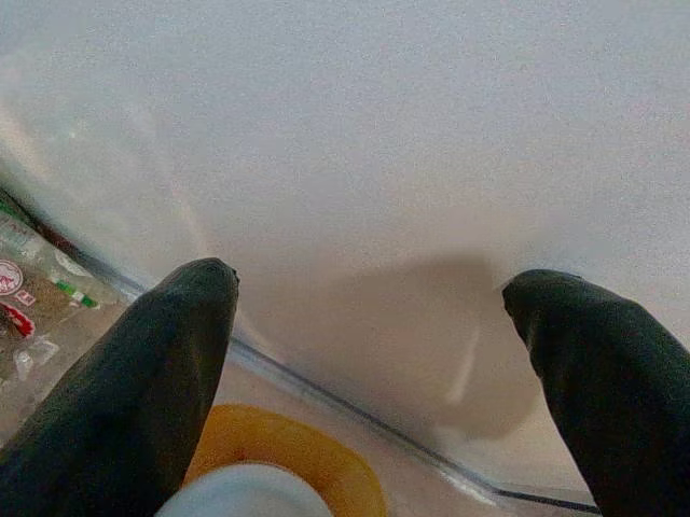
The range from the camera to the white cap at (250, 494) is 7.6 cm.
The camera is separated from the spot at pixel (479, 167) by 8.9 cm.
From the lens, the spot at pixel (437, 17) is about 7.2 cm away.
